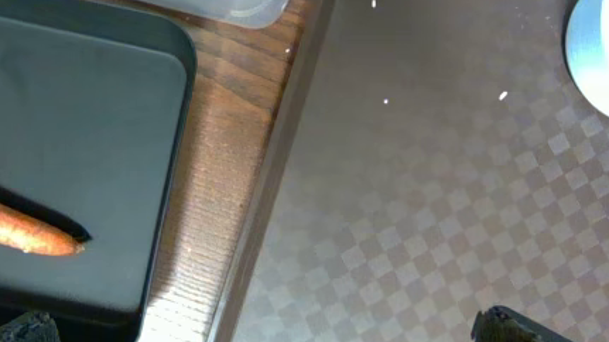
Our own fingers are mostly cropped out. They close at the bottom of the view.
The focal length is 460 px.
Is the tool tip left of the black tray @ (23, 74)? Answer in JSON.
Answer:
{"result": false}
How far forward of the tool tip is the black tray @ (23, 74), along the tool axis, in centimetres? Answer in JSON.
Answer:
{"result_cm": 20.2}
